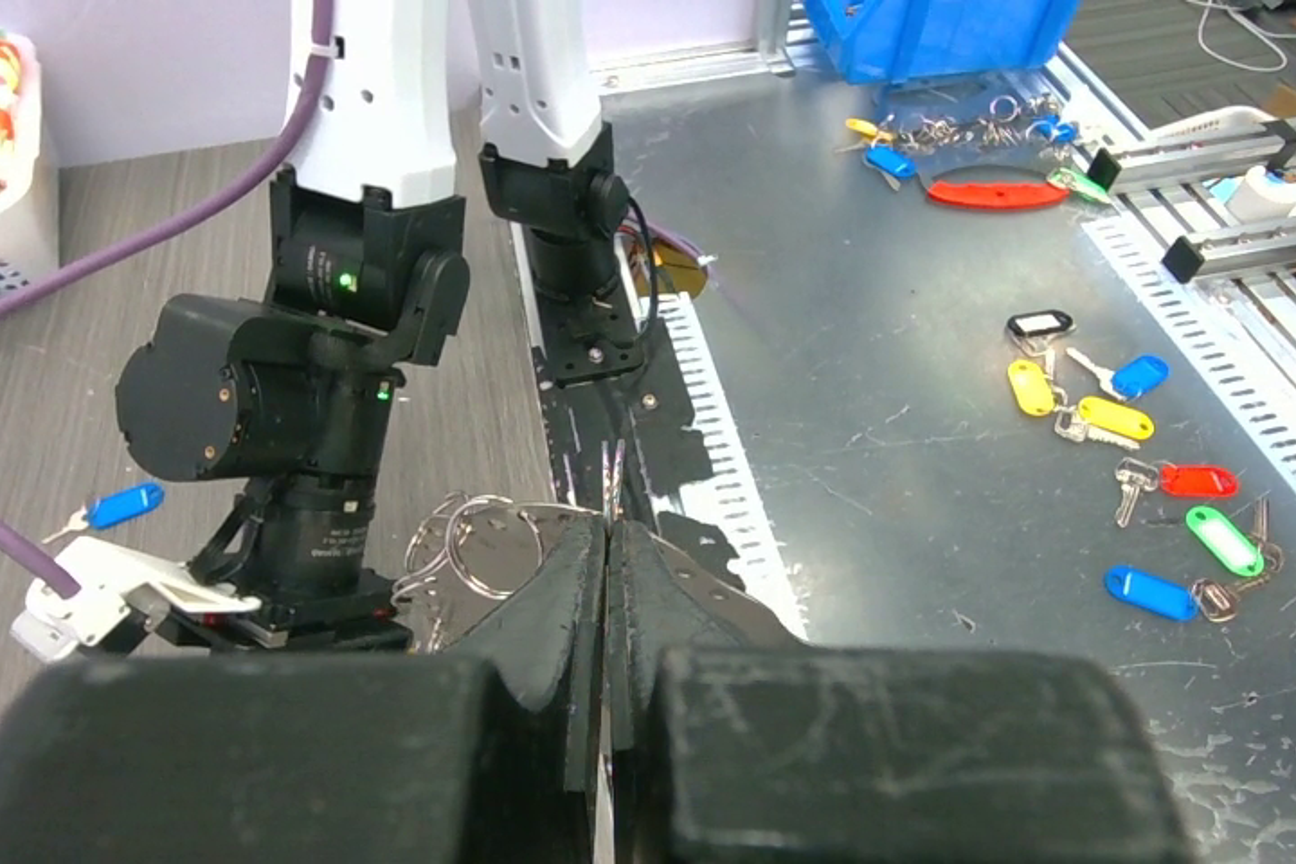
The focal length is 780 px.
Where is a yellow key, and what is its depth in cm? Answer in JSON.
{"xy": [1100, 413], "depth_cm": 52.7}
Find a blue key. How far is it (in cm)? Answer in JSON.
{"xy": [125, 504], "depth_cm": 51.9}
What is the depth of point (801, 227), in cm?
65.1
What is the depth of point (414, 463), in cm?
53.3
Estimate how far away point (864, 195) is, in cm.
67.1
